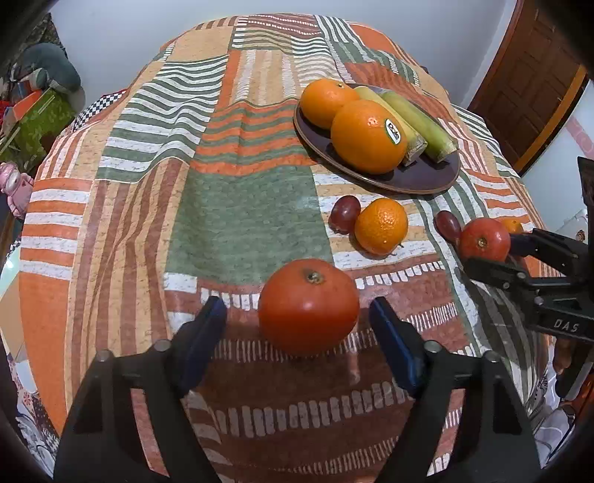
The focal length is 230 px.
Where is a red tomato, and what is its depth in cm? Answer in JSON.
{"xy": [308, 304], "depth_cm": 9.5}
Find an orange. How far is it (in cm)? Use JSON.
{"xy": [368, 136], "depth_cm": 14.9}
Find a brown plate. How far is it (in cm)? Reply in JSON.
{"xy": [426, 177], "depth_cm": 19.3}
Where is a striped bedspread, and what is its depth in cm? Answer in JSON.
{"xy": [180, 191], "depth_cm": 14.5}
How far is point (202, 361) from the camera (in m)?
0.076
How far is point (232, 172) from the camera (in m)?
0.184
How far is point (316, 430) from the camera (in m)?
0.092
